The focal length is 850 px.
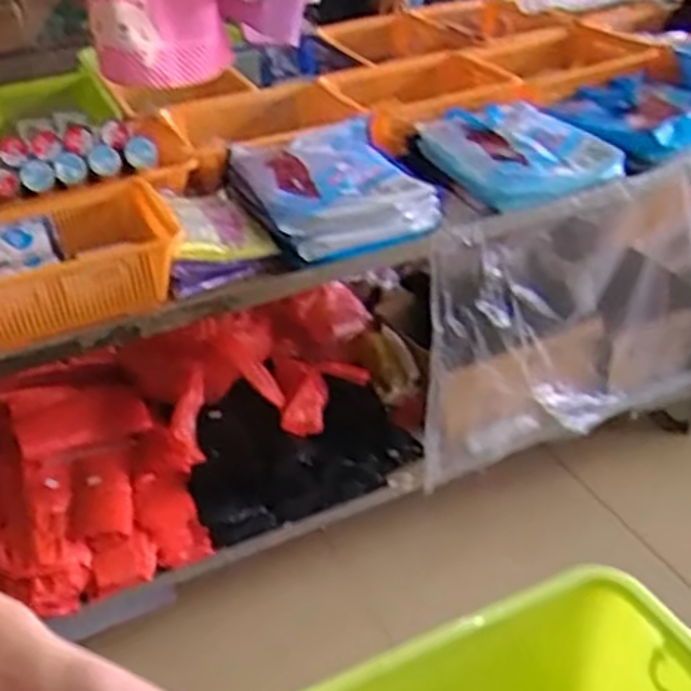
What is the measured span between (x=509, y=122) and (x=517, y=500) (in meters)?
0.89

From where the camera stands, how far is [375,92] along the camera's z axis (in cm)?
211.0

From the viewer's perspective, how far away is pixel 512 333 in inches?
70.66

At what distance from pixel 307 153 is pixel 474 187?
33.5cm

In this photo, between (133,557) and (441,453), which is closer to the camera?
(133,557)

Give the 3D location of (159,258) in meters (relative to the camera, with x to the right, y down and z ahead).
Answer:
(-0.296, -0.138, 1.355)

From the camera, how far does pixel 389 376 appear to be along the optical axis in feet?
6.38

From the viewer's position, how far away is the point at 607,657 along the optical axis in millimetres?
1057

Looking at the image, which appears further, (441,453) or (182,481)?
(441,453)

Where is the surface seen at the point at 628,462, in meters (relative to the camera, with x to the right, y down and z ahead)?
(0.790, 0.327, 2.362)

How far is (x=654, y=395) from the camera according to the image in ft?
7.28

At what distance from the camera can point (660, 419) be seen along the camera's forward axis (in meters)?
2.34

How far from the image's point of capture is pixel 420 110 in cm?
200.3

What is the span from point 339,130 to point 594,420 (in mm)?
914

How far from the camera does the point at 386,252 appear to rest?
151.3 cm

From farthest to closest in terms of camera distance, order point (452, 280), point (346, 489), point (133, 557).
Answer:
point (452, 280)
point (346, 489)
point (133, 557)

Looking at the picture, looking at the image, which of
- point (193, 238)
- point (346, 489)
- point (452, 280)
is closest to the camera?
point (193, 238)

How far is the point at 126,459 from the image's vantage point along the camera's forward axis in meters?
1.75

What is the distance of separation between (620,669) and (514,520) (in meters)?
0.93

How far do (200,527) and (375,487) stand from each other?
375 mm

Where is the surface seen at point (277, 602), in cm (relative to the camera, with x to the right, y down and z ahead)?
(-14.1, 53.3, 174.7)

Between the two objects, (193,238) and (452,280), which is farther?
(452,280)

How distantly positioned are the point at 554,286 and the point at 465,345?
13.57 inches
